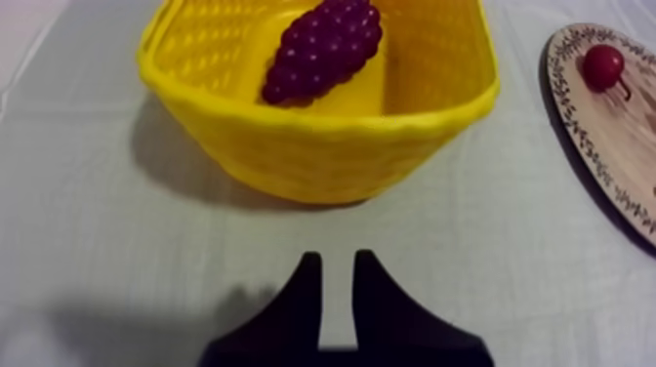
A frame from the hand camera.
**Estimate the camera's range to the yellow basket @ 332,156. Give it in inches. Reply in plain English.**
The yellow basket @ 332,156 has a depth from the camera of 7.1 inches.

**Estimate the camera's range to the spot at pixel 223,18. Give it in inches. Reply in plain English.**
The spot at pixel 223,18 has a depth from the camera of 10.6 inches.

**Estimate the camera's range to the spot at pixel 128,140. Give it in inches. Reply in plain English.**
The spot at pixel 128,140 has a depth from the camera of 11.0 inches.

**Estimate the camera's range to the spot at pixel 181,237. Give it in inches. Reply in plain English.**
The spot at pixel 181,237 has a depth from the camera of 9.7 inches.

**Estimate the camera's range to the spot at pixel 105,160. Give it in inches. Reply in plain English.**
The spot at pixel 105,160 has a depth from the camera of 10.6 inches.

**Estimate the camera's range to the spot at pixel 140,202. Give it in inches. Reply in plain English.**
The spot at pixel 140,202 has a depth from the camera of 10.1 inches.

